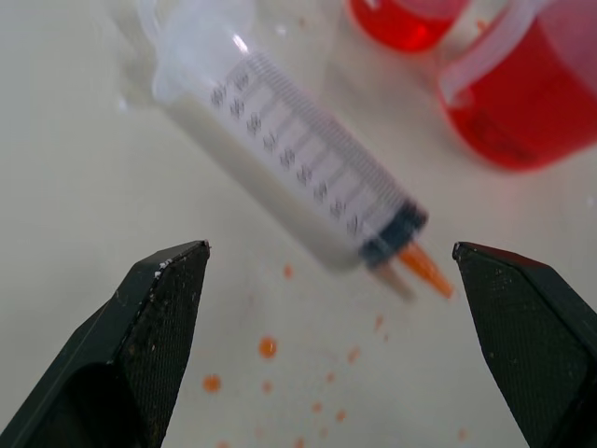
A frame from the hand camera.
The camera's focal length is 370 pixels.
**What is the distance between the camera and the surface at (242, 52), in cm?**
15.4 centimetres

**Give a pixel on the syringe, and its distance along the optical axis in cm.**
(298, 183), 15.5 centimetres

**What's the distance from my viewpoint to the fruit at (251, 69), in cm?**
no fruit in view

